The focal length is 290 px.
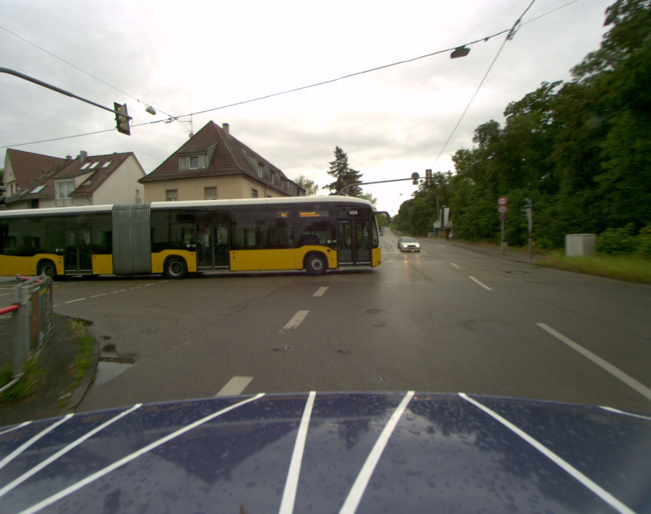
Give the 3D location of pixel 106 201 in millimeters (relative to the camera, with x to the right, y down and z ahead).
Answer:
(-22638, -5660, 28680)

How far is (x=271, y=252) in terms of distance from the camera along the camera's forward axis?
469 inches

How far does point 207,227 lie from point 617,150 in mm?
24256

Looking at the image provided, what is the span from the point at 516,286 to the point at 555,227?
19507 mm

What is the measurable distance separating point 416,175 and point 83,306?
64.8 feet

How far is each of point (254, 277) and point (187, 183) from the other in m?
17.1

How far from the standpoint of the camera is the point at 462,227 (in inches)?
1931

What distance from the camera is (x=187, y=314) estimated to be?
676 centimetres

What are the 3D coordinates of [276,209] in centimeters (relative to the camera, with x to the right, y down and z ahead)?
(-207, -195, 1186)

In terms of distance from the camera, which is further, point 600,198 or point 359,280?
point 600,198

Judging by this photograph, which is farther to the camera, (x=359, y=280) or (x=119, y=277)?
(x=119, y=277)

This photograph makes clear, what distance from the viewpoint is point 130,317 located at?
6609mm

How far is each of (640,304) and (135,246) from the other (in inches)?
615

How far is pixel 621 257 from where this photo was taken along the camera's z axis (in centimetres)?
1093

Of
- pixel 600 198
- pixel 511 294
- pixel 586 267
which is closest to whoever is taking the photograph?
pixel 511 294

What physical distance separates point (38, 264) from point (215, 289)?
944 centimetres

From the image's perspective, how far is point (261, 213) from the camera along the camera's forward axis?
465 inches

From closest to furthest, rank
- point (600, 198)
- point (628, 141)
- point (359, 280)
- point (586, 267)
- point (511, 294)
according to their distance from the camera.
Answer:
point (511, 294) → point (359, 280) → point (586, 267) → point (628, 141) → point (600, 198)

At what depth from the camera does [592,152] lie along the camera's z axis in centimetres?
2588

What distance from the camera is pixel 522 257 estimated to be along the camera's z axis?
765 inches

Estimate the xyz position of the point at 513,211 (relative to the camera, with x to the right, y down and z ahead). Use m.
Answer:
(18.21, -4.44, 29.02)

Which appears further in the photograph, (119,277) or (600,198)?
(600,198)

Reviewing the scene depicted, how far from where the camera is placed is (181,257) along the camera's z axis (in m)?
11.9
